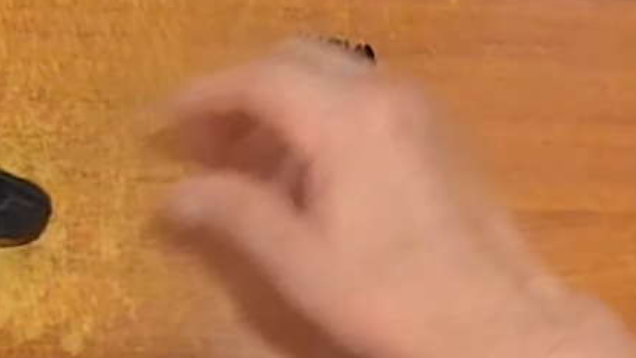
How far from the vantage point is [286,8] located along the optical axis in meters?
0.36

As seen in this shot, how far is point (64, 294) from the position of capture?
315 mm

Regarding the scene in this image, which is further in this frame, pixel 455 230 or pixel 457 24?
pixel 457 24

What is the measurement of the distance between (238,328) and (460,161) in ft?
0.37

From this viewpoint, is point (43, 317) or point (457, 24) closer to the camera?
point (43, 317)

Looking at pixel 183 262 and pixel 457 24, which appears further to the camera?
pixel 457 24

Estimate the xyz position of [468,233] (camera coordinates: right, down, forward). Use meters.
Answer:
(0.042, 0.015, 0.250)

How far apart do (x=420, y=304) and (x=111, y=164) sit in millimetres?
146

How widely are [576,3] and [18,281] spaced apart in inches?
10.01

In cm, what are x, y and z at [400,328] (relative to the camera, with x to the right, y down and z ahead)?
(2.2, 4.1, 24.5)

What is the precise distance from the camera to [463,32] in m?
0.37

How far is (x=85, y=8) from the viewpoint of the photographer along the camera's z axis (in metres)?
0.35

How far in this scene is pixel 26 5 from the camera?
1.146 feet

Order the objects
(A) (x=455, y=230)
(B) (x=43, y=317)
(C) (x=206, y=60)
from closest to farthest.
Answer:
1. (A) (x=455, y=230)
2. (B) (x=43, y=317)
3. (C) (x=206, y=60)

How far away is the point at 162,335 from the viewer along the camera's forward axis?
12.41 inches

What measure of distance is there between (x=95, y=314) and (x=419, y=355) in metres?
0.13

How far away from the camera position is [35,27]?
34.6cm

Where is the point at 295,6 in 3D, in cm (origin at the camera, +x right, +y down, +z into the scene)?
(-1.0, -7.2, 36.3)

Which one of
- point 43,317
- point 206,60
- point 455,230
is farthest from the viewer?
point 206,60

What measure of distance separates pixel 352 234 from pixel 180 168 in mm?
110

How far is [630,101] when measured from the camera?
36.7 centimetres

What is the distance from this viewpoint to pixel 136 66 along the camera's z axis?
34.7 cm

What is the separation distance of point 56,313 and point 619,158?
22.6 centimetres
